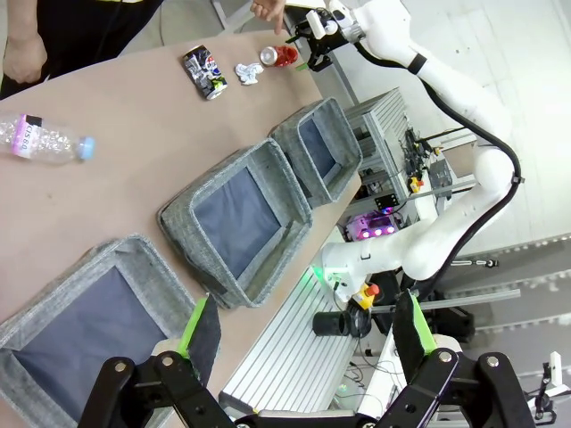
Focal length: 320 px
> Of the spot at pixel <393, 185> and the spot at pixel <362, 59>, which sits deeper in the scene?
The spot at pixel <362, 59>.
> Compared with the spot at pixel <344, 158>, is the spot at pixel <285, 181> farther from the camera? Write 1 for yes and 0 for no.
0
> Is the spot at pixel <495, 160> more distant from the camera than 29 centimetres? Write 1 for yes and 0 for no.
1
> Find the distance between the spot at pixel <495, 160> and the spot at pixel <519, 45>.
298.7 centimetres.
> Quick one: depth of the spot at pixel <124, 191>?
46.1 centimetres.
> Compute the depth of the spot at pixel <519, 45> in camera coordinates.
230.6 centimetres.
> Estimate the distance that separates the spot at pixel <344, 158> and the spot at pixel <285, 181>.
36.8 centimetres.
